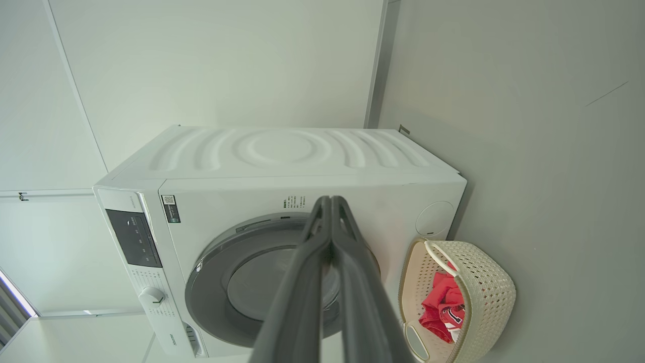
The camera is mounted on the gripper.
### Pixel 58,96 to pixel 159,232, how far, in inches? Tell me briefly.
Around 31.4 inches.

### Pixel 188,232 to pixel 553,323, how far, in inches? Tell me briefly.
Around 26.4 inches.

### Pixel 526,257 to pixel 72,147, how far, in inches? Tell me briefly.
Around 55.2 inches.

### Verify: pixel 58,96 has smaller depth from the camera than pixel 526,257.
no

### Which is nearest the camera out of pixel 553,323 and pixel 72,147? Tell me briefly.
Pixel 553,323 is closer.

### distance camera pixel 159,232
Use inches. Tell me briefly.
Somewhere near 18.1 inches.

